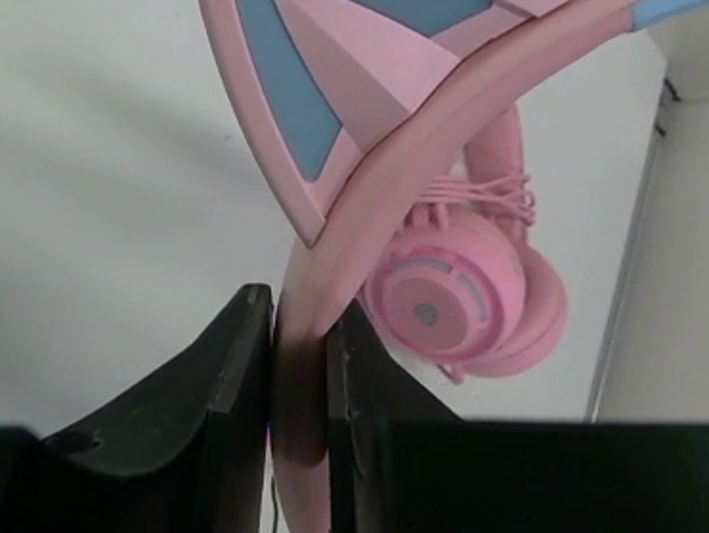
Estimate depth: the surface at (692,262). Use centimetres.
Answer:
89.6
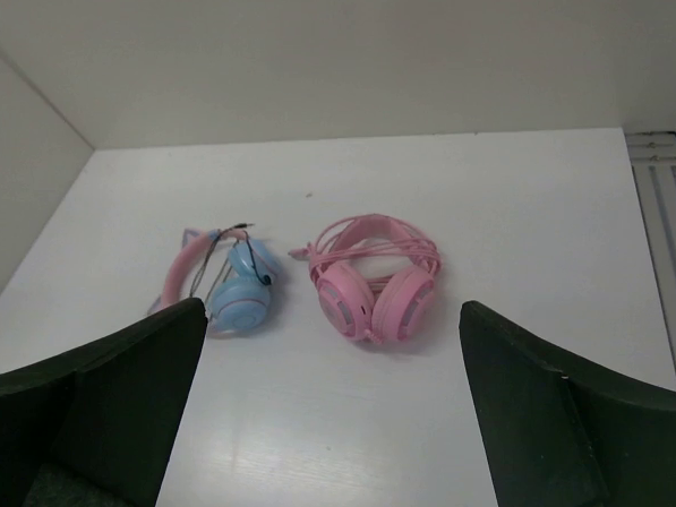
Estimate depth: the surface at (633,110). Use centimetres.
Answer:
69.3
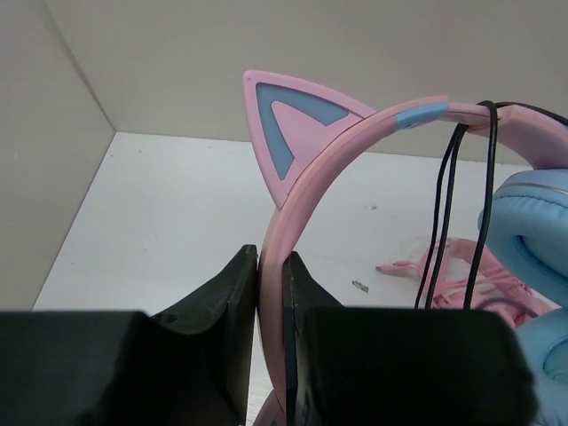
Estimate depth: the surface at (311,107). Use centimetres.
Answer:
13.2
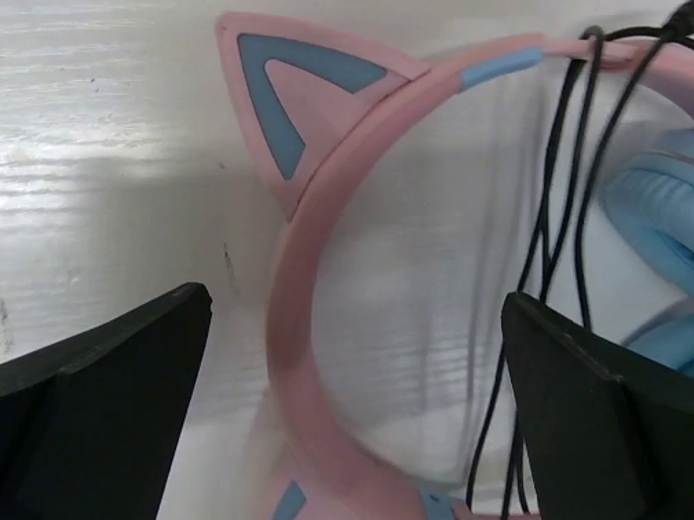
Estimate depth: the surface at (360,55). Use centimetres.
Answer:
13.3
